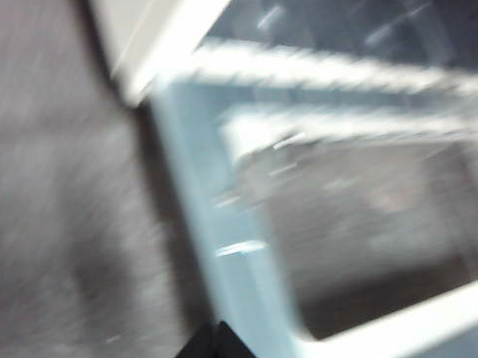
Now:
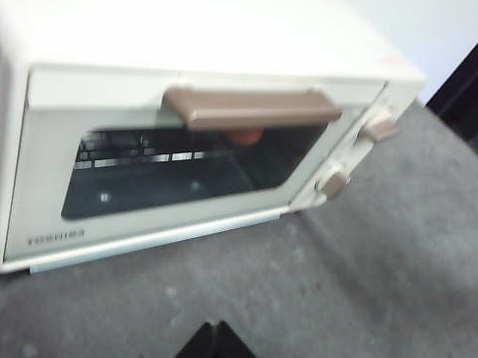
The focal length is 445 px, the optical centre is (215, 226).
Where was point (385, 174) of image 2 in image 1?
out of view
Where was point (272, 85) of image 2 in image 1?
out of view
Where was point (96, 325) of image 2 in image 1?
hidden
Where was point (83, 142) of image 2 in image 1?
out of view
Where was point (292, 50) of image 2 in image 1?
out of view
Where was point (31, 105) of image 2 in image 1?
out of view
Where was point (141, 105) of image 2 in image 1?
out of view
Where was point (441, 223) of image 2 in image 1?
out of view
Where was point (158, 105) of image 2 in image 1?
out of view
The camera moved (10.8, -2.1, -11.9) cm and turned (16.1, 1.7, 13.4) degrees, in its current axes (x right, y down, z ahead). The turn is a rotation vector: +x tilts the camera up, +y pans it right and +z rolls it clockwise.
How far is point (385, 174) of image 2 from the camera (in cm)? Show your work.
Same point in image 1: out of view, so can't triangulate
Estimated depth ≈ 70.6 cm
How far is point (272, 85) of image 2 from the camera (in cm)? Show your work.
Same point in image 1: out of view, so can't triangulate
Estimated depth ≈ 29.5 cm
